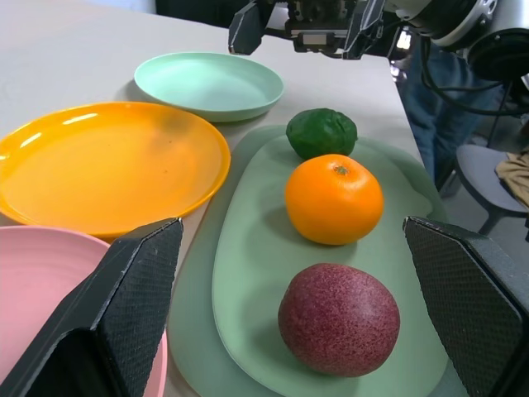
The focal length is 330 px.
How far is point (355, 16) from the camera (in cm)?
20.0
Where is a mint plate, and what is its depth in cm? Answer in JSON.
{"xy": [207, 82], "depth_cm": 47.6}
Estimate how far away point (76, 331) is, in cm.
5.6
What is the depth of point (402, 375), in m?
0.19
